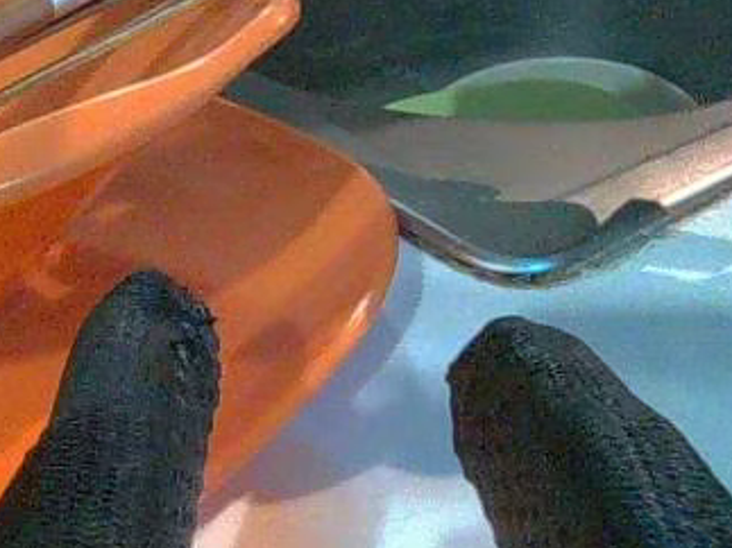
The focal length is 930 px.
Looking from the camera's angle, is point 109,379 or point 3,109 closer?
point 109,379

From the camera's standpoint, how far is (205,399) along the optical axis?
93 mm

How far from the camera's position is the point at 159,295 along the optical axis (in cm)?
9.4

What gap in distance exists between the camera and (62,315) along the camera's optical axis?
0.579 ft

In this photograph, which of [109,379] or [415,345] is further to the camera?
[415,345]

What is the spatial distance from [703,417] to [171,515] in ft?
0.464

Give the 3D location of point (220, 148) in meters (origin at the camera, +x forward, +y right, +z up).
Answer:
(0.218, -0.035, 0.030)

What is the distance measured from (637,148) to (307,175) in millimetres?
104

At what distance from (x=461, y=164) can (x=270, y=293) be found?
88 mm

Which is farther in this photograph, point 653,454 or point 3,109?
point 3,109

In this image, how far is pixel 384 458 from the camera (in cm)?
16.9

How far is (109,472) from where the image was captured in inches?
2.59

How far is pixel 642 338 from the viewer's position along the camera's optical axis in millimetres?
204

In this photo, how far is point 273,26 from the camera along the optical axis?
132 mm

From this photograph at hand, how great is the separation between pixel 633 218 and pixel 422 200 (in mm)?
50

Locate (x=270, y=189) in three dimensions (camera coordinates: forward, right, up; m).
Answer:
(0.206, -0.022, 0.019)

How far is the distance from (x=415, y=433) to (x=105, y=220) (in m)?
0.084

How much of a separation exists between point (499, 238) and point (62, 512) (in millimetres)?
166

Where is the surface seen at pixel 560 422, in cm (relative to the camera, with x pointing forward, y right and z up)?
(8.2, 1.7, -1.3)

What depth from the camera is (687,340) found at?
205mm

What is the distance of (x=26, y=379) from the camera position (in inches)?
6.38
